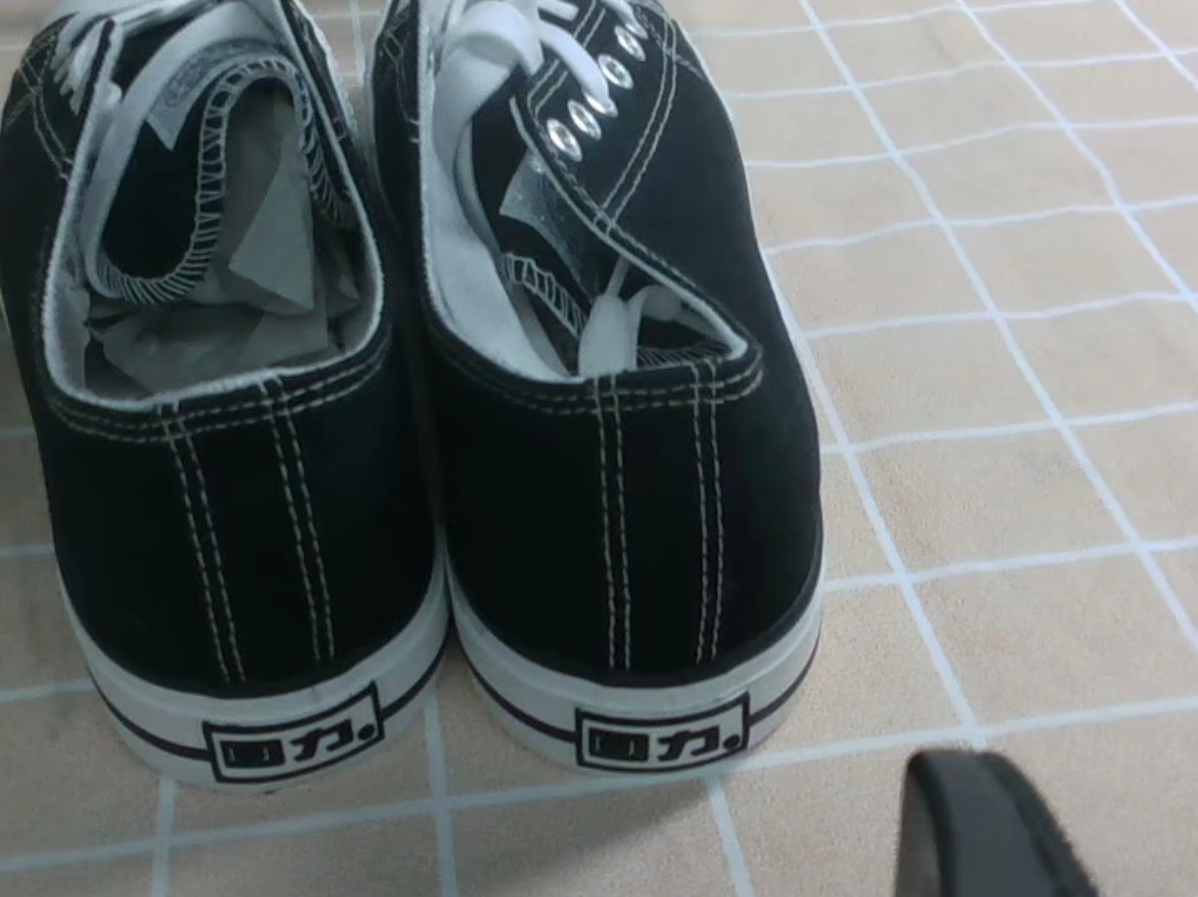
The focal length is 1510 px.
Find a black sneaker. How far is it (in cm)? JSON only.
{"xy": [184, 254], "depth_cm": 28.8}
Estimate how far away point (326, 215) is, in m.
0.29
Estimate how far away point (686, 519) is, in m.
0.23
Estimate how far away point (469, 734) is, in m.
0.28
